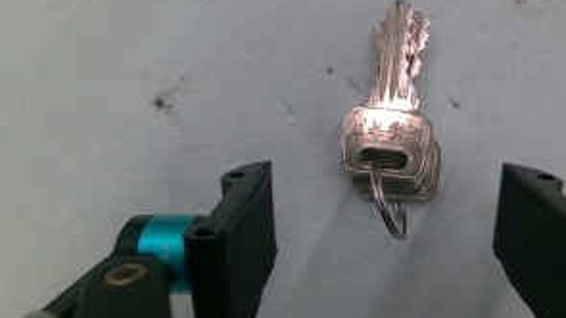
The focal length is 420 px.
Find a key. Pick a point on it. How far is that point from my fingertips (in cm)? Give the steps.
Where the fingertips would meet: pixel (380, 199), depth ≈ 11.4 cm
Key: pixel (388, 138), depth ≈ 11.3 cm
Forward = object depth − fingertip depth = 11.3 − 11.4 = -0.1 cm
Right of the fingertips ≈ 0.2 cm
Down from the fingertips ≈ -1.7 cm
Distance = √(forward² + right² + down²) = √((-0.1)² + 0.2² + (-1.7)²) = 1.7 cm
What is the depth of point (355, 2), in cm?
12.8
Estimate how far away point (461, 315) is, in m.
0.116
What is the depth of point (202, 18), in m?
0.128
